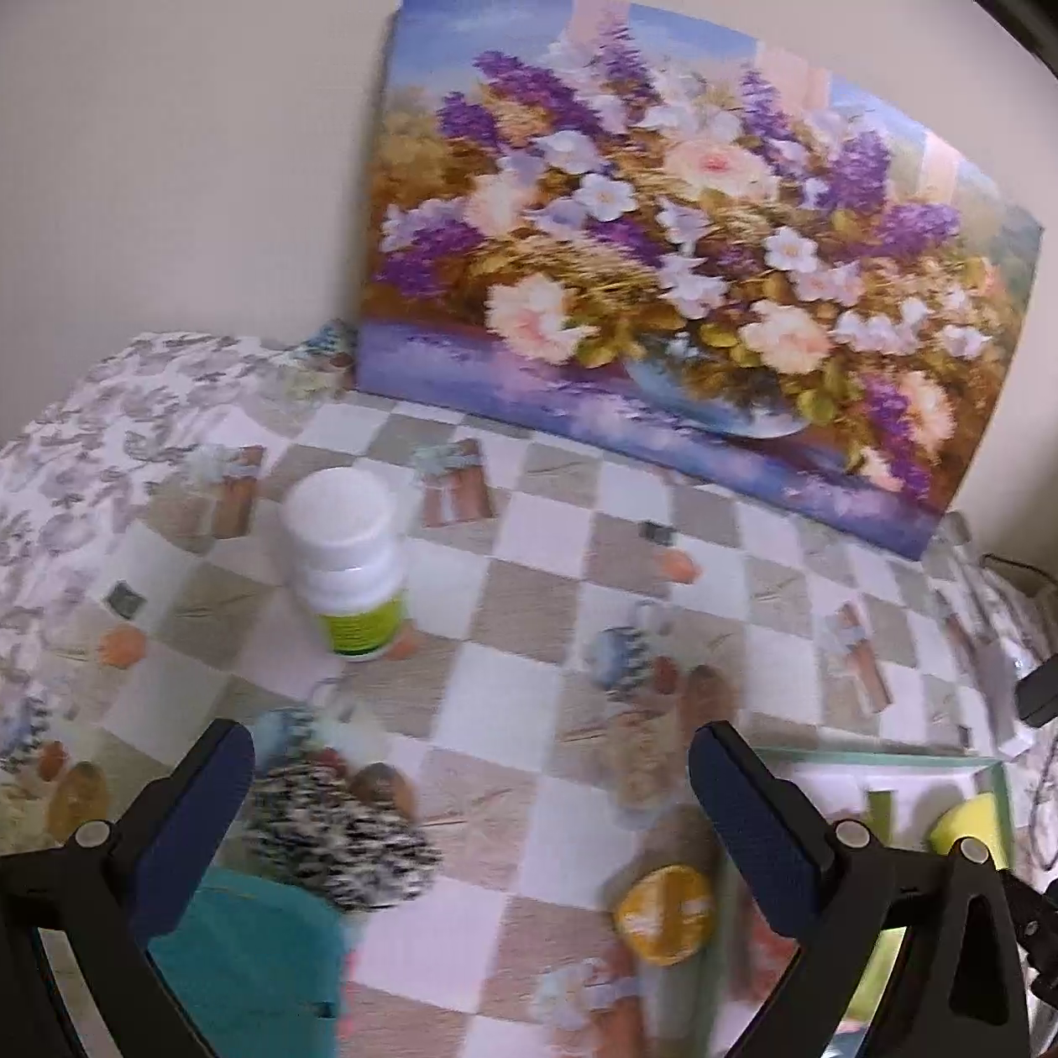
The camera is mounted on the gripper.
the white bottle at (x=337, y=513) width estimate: 5.0 cm
